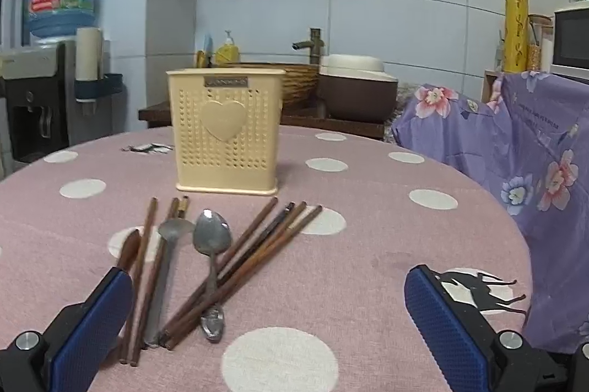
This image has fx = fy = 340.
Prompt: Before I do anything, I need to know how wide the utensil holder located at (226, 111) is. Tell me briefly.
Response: 13.1 centimeters wide.

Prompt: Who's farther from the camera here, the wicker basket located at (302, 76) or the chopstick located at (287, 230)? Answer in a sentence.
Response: That's the wicker basket.

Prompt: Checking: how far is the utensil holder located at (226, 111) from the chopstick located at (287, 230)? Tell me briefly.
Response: About 15.8 centimeters, straight-line.

